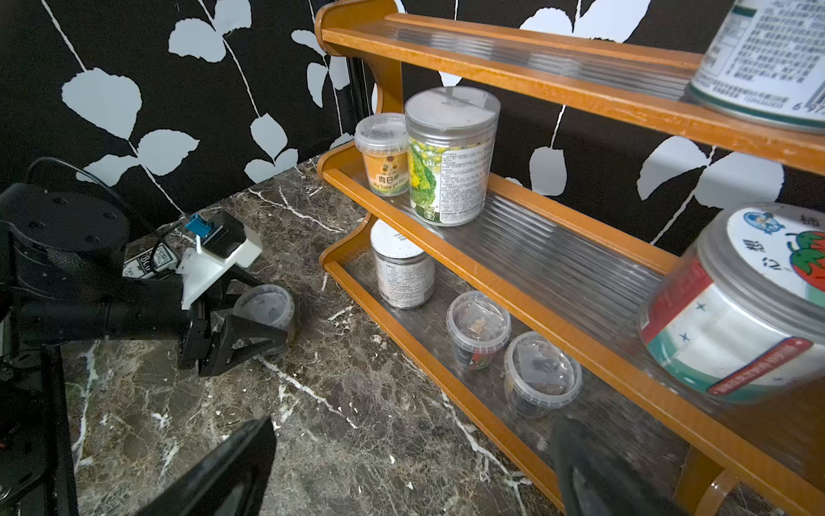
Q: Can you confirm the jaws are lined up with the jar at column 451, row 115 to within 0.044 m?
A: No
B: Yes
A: A
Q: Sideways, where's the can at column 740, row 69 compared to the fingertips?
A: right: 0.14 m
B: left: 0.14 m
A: A
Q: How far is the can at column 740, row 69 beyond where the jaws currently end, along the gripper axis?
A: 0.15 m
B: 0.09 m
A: B
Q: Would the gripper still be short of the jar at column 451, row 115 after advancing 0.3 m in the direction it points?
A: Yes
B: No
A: B
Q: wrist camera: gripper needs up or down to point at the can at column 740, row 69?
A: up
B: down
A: A
